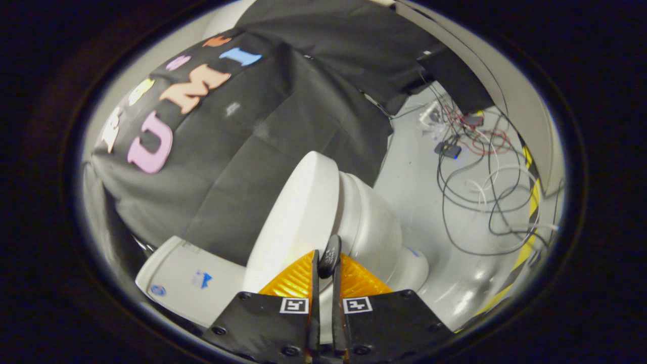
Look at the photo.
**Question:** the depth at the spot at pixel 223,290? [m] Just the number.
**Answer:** 0.29

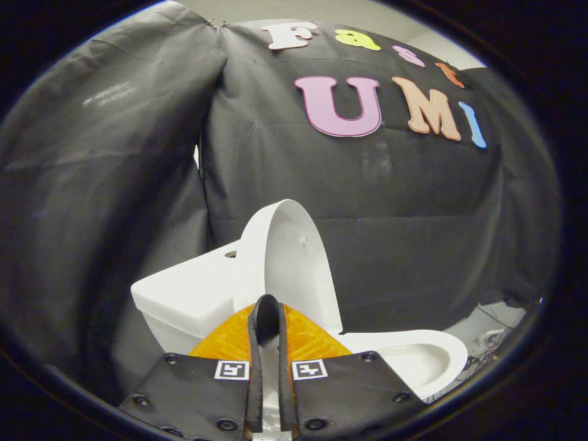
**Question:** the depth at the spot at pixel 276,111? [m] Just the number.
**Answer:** 0.59

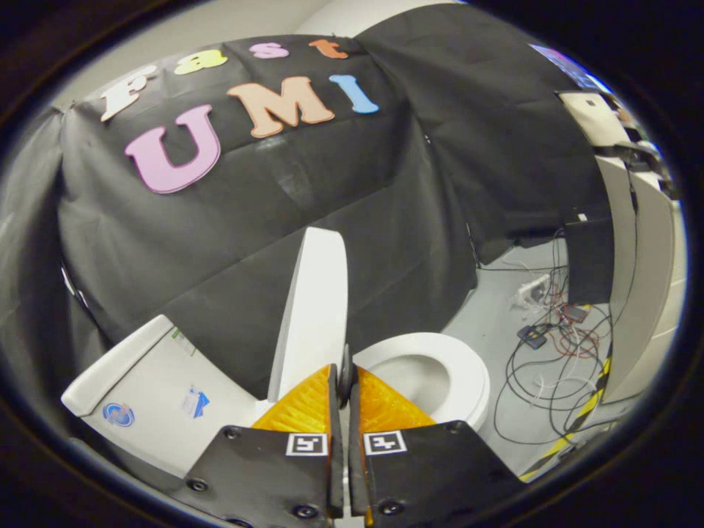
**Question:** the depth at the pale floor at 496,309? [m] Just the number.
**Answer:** 0.85

